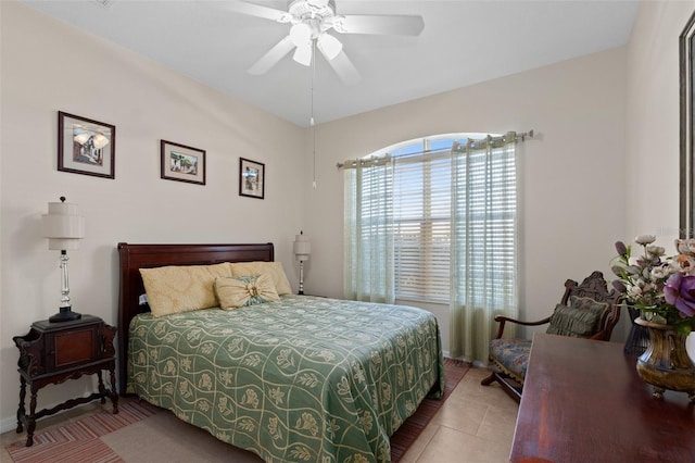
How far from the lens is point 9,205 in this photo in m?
2.30

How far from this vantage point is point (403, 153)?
13.6ft

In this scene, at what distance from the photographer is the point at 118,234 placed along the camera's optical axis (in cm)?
288

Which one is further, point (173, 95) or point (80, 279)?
point (173, 95)

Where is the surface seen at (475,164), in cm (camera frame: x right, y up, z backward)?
(138, 72, -351)

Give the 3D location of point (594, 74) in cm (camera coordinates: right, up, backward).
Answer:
(227, 144, -298)

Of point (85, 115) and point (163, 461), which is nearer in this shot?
point (163, 461)

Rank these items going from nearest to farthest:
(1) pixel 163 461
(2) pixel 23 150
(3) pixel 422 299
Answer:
1. (1) pixel 163 461
2. (2) pixel 23 150
3. (3) pixel 422 299

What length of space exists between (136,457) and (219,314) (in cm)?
104

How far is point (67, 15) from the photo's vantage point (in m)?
2.51

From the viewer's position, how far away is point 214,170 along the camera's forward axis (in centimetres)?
370

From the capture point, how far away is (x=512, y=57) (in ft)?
9.98

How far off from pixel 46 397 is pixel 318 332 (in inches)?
85.5

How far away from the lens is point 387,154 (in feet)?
13.6

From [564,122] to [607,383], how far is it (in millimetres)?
2751

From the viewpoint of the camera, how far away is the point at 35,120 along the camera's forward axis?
7.98 feet

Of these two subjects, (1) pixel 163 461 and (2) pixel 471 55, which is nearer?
(1) pixel 163 461

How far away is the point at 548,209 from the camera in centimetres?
318

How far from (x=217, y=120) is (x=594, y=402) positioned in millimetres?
3979

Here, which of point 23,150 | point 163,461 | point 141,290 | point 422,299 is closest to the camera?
point 163,461

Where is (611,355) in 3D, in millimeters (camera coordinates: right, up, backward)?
(1210, -569, -1484)

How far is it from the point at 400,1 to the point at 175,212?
2.77 m

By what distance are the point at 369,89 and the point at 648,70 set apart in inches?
94.4
